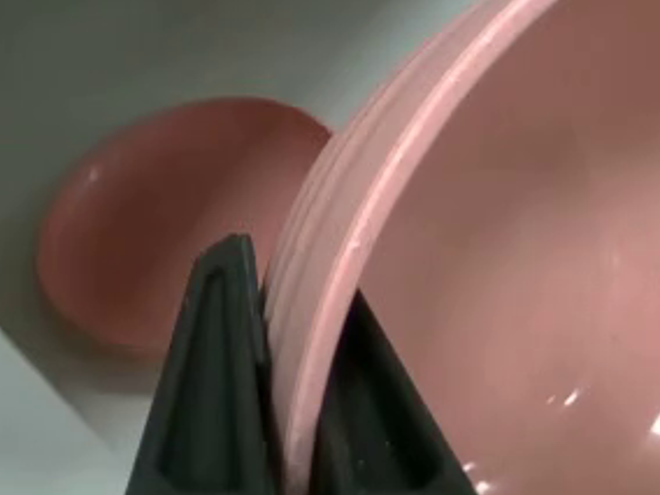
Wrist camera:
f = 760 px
In camera coordinates, the bowl at (637, 349) has a depth of 183 millimeters.
The camera is separated from the spot at (10, 59) by 577 millimeters.
Compared with the spot at (505, 252), the spot at (119, 124) is farther from the lens by 326 millimeters.
